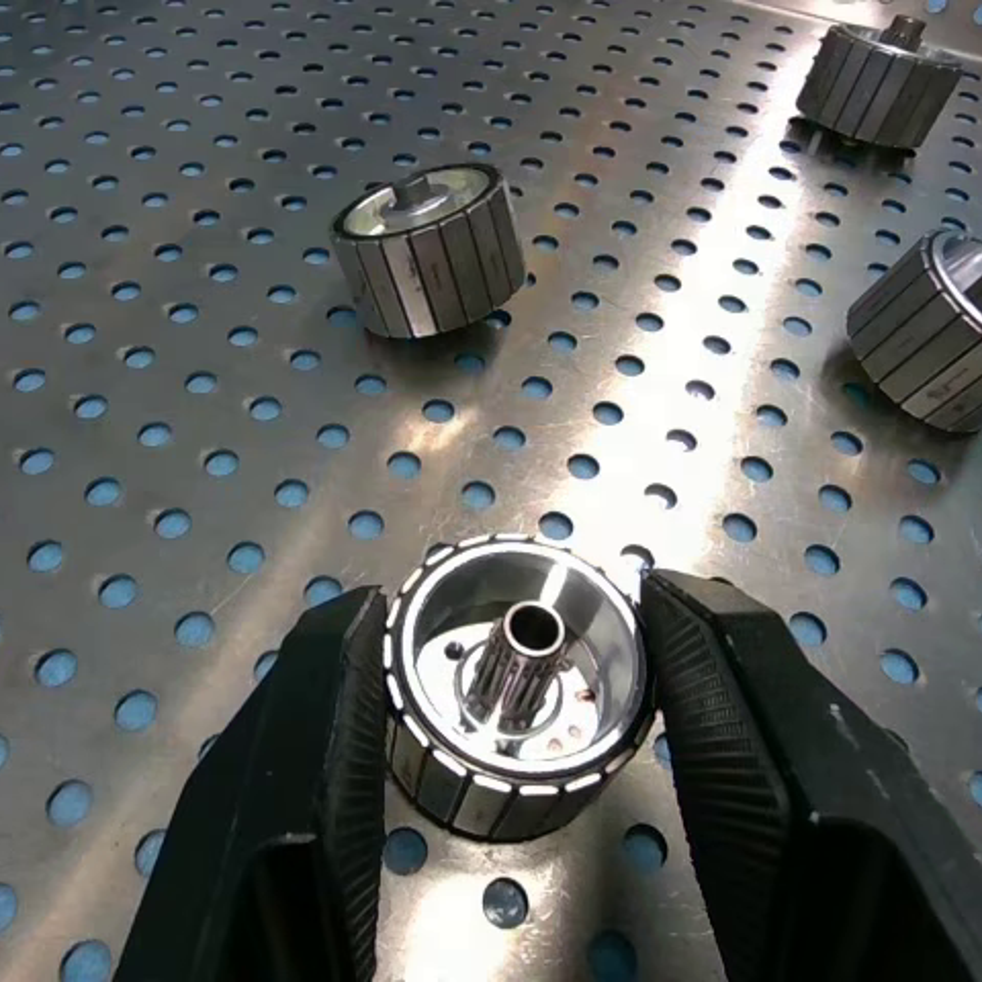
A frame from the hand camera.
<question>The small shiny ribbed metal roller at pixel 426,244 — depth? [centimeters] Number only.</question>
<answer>14.7</answer>
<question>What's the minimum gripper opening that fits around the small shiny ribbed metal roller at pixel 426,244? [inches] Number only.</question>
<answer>1.3</answer>
